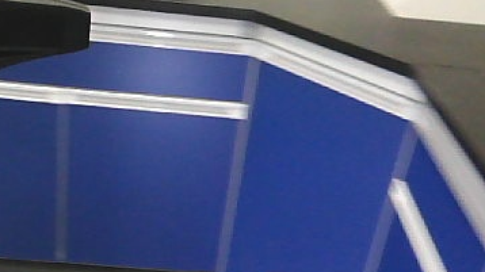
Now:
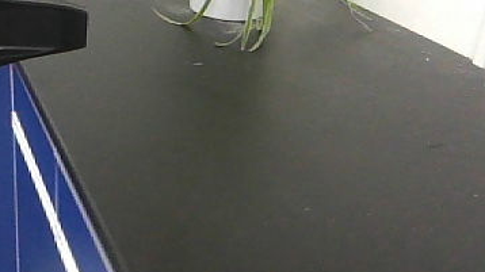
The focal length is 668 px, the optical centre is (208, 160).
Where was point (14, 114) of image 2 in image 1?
[400, 183]
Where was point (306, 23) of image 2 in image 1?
out of view
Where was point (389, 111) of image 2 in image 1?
out of view
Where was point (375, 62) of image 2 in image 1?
out of view
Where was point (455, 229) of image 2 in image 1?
out of view
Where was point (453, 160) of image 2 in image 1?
out of view
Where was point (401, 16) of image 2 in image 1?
out of view
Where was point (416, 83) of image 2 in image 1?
out of view
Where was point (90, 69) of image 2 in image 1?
out of view
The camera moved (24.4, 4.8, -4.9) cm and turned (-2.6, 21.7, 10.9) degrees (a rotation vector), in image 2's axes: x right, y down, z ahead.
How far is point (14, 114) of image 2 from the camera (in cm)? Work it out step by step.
In image 1: (400, 183)
Lens distortion: small
Corrected for the turn = (400, 183) rotated by (2.6, -21.7, -10.9) degrees = (141, 141)
Shift in x = 141 - 14 = 127 px
Pixels from centre = 141 - 208 = -67 px
Depth = (focal length * move right - pixels from centre * move ahead) / shift = (668 * 24.4 - (-67) * (-4.9)) / 127 = (16299.2 - 328.3) / 127 = 15970.9 / 127 = 125.8 cm
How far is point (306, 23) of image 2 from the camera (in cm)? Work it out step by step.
In image 1: out of view, so can't triangulate
Estimated depth: about 124.5 cm
